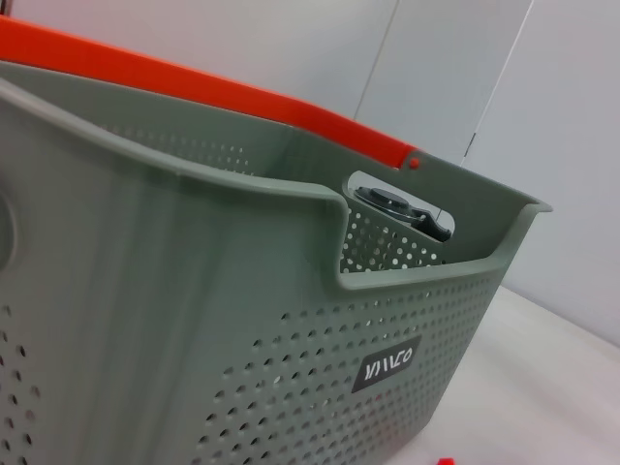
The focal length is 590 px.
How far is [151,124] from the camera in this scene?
0.43 meters

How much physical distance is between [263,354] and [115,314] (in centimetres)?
6.2

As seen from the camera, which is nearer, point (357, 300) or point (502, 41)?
point (357, 300)

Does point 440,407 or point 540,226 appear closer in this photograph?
point 440,407

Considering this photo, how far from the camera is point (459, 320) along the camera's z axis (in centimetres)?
36.7

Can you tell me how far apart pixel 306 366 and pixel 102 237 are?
0.357 ft

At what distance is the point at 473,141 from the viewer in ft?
3.21

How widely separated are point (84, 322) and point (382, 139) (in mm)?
370

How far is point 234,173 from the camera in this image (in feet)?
0.56

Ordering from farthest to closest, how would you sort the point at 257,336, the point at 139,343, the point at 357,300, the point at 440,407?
the point at 440,407 > the point at 357,300 > the point at 257,336 > the point at 139,343

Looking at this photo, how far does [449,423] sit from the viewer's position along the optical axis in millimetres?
480

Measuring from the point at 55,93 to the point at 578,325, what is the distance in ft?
2.65

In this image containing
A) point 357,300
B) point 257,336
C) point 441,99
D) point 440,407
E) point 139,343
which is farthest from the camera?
point 441,99

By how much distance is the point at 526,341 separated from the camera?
73.8 cm

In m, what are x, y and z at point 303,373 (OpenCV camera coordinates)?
(0.000, 0.058, 0.247)

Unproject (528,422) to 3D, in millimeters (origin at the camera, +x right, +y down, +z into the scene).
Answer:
(200, 167, 532)

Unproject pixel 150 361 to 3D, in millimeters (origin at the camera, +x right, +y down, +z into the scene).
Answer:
(-48, 40, 186)

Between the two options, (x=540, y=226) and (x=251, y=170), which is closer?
(x=251, y=170)

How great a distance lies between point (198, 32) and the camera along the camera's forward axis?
18.25 inches

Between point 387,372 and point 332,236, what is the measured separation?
0.430 ft

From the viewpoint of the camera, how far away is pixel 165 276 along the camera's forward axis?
0.576ft

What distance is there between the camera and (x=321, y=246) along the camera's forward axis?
20.8 centimetres

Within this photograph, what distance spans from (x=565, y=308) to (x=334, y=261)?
803 millimetres
